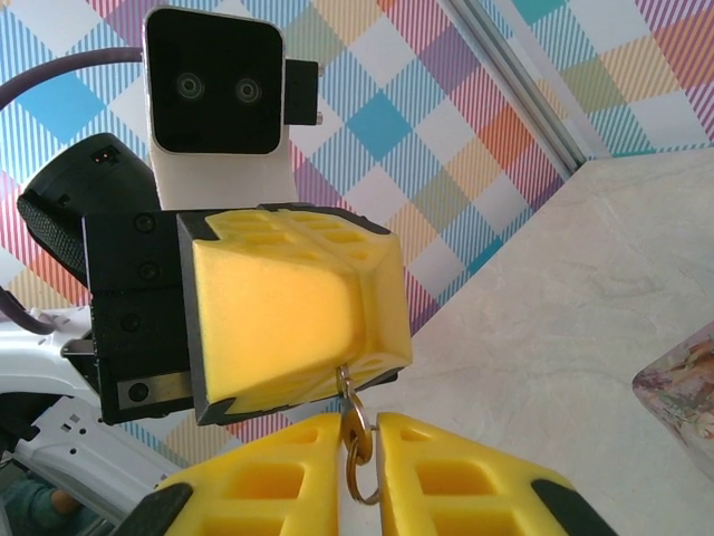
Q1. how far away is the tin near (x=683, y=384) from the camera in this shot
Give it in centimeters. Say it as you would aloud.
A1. Twenty-eight centimetres

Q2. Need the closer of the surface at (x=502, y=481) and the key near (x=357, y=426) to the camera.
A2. The surface at (x=502, y=481)

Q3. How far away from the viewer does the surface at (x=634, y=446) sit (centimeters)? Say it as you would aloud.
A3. Thirty-six centimetres

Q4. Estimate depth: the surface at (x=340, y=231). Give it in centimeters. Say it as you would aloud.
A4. Eleven centimetres

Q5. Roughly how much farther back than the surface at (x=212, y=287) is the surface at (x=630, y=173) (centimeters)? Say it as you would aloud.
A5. Fifty-seven centimetres

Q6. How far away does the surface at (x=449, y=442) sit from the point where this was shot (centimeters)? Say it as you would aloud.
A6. Seven centimetres

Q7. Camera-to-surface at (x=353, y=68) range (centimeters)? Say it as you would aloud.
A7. Seventy-three centimetres

